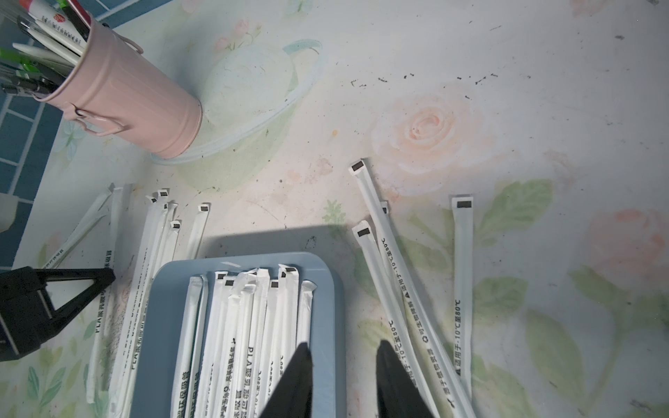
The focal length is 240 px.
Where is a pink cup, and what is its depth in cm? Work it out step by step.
Position in the image: (117, 93)
Edge pixels: (105, 135), (152, 65)
Size in pixels = sqrt((152 - 105)^2 + (135 - 65)^2) = 84 px
Actual size ≈ 9.1 cm
Depth = focal length * actual size / size in pixels = 240 * 9.1 / 84 = 26.0 cm
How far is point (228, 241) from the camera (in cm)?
26.1
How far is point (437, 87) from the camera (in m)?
0.221
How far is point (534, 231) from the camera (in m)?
0.171
